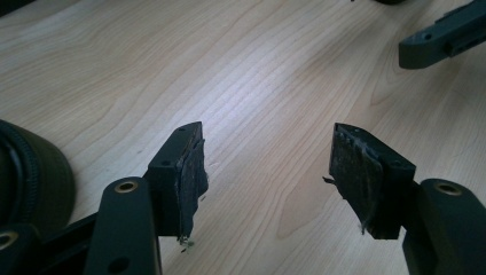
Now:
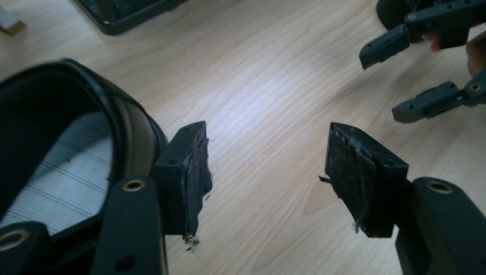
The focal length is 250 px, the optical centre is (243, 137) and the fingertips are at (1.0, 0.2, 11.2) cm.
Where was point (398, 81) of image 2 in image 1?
[381, 51]
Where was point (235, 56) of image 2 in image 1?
[168, 36]
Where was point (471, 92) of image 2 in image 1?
out of view
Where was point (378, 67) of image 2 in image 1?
[354, 36]
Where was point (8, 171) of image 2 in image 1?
out of view
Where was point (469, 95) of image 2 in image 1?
out of view
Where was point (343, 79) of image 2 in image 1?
[313, 53]
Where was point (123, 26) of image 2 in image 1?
[6, 6]
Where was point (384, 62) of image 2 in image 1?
[361, 29]
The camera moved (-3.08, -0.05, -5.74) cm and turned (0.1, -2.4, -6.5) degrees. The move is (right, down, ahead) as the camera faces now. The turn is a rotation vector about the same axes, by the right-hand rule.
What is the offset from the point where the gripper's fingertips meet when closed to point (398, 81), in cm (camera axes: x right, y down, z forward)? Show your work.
Same point in image 1: (381, 51)
Lens distortion: small
With the camera's turn undone = (381, 51) rotated by (-0.1, 2.4, 6.5) degrees = (404, 66)
Disparity in y = 66 - 81 = -15 px
Pixels from centre = 66 - 137 = -71 px
Depth = (focal length × move down - pixels from centre × move ahead) / disparity = (250 × (-0.05) - (-71) × (-5.74)) / (-15) = (-12.5 - 407.54) / (-15) = -420.04 / (-15) = 28.0 cm
Right of the camera ≈ 17.6 cm
Down from the camera ≈ -6.3 cm
Offset = (right, down, depth) - fingertips = (17.6, -6.3, 28.0) - (1.0, 0.2, 11.2) = (16.6, -6.5, 16.8) cm
If I closed now, would that point be between the fingertips? no
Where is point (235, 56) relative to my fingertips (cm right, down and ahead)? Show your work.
Same point in image 1: (168, 36)
Lens distortion: small
With the camera's turn undone = (168, 36) rotated by (-0.1, 2.4, 6.5) degrees = (191, 30)
Disparity in x = 191 - 235 = -44 px
Pixels from centre = 191 - 243 = -52 px
Depth = (focal length × move right - pixels from centre × move ahead) / disparity = (250 × (-3.08) - (-52) × (-5.74)) / (-44) = (-770 - 298.48) / (-44) = -1068.48 / (-44) = 24.3 cm
Right of the camera = (x - centre x) × depth / focal length = (235 - 243) × 24.3 / 250 = -0.8 cm
Down from the camera = (y - centre y) × depth / focal length = (56 - 137) × 24.3 / 250 = -7.9 cm
Offset = (right, down, depth) - fingertips = (-0.8, -7.9, 24.3) - (1.0, 0.2, 11.2) = (-1.8, -8.1, 13.1) cm
If I closed now, would that point be between the fingertips? no
